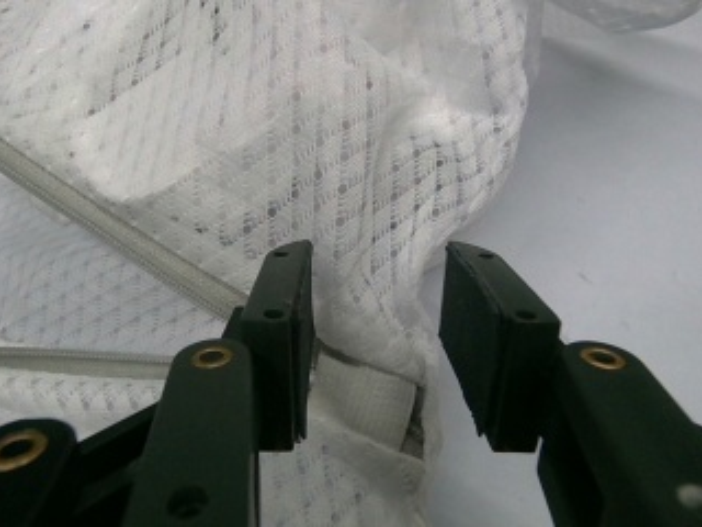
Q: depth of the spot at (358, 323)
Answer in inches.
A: 4.6 inches
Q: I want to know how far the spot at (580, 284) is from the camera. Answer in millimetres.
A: 165 millimetres
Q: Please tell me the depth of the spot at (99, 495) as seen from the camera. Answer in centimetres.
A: 5.6 centimetres
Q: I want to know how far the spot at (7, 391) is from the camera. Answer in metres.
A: 0.126 metres
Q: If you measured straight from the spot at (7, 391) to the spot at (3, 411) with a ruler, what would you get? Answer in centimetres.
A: 0.7 centimetres
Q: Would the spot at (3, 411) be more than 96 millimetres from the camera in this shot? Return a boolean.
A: true
